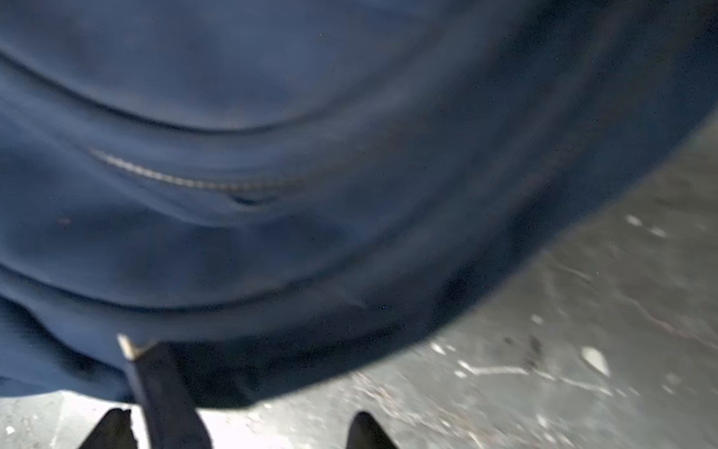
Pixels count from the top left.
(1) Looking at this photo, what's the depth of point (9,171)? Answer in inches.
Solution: about 2.7 inches
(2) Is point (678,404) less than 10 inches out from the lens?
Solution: yes
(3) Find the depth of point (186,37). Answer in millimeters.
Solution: about 67 millimeters
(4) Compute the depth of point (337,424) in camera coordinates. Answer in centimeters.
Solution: about 17.4 centimeters
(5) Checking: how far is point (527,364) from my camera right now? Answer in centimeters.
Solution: about 17.7 centimeters
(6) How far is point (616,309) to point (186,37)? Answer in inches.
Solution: about 6.6 inches
